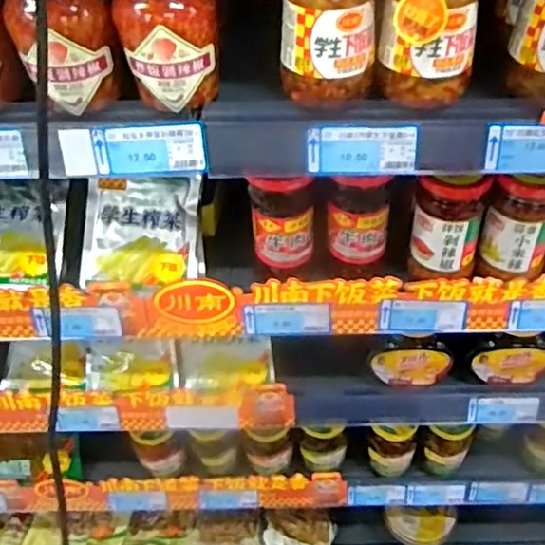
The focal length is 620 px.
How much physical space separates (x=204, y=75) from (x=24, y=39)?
0.400ft

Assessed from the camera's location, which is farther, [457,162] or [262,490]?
[262,490]

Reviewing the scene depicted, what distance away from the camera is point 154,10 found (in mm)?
420

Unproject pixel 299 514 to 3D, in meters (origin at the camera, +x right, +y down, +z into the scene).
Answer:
(0.046, 0.401, 1.042)

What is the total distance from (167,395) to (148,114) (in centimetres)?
37.5

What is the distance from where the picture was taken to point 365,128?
45.4cm

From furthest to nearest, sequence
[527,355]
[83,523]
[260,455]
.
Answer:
1. [83,523]
2. [260,455]
3. [527,355]

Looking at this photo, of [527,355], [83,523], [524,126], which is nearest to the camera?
[524,126]

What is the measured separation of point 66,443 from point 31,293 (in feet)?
1.19

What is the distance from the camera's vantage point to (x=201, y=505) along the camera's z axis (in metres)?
0.92

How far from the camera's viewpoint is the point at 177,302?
60.1 cm

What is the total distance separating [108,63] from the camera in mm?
446

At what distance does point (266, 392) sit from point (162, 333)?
0.520 feet

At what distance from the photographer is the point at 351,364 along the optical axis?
2.487ft

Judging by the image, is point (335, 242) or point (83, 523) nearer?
point (335, 242)

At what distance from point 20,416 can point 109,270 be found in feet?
0.86

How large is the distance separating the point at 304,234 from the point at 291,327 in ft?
0.34

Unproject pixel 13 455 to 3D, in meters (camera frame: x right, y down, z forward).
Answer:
(-0.354, 0.250, 0.887)

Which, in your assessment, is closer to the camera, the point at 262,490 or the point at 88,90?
the point at 88,90

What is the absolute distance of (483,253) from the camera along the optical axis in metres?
0.57

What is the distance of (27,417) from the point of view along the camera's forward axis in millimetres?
751

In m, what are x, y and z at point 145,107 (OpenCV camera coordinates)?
(-0.095, -0.124, 0.466)

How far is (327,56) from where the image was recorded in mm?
419
